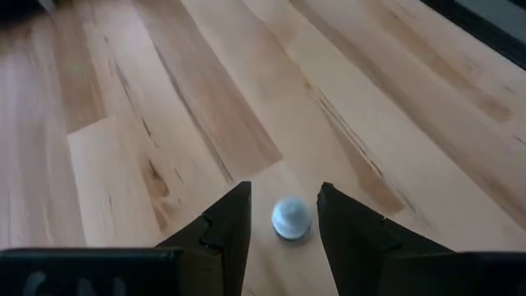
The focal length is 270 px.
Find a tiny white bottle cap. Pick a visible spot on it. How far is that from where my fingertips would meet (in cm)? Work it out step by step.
Where the fingertips would meet: pixel (289, 196), depth: about 11.0 cm
Tiny white bottle cap: pixel (291, 214), depth: about 12.2 cm
Forward = object depth - fingertip depth = 12.2 - 11.0 = 1.2 cm
Right of the fingertips: about 0.2 cm
Down from the fingertips: about 1.0 cm
Distance = sqrt(forward^2 + right^2 + down^2) = sqrt(1.2^2 + 0.2^2 + 1.0^2) = 1.6 cm
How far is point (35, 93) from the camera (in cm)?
22.8
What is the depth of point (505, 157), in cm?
16.3
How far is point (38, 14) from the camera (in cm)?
28.7
